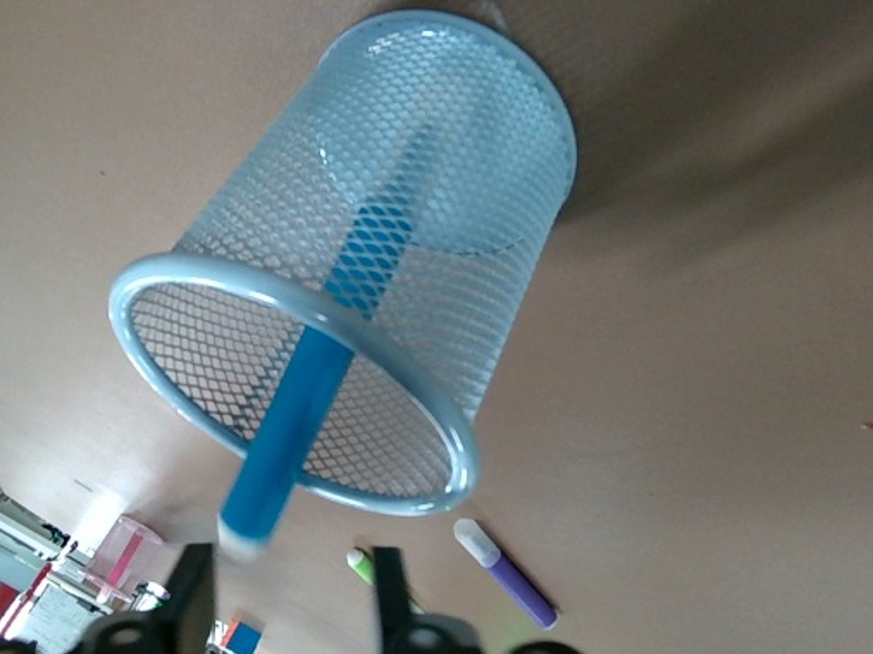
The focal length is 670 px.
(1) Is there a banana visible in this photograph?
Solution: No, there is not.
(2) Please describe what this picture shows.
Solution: The picture shows a mesh holder lying on its side on a brownish surface with a marker inside it, other markers lying nearby, and dark gripper fingers at the lower edge.
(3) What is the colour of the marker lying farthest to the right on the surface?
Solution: The marker is purple with a white cap.
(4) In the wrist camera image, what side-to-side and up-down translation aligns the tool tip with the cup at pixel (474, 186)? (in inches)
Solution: right: 1.5 inches and up: 3.7 inches
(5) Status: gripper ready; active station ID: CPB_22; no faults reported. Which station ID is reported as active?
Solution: The active station ID is CPB_22.
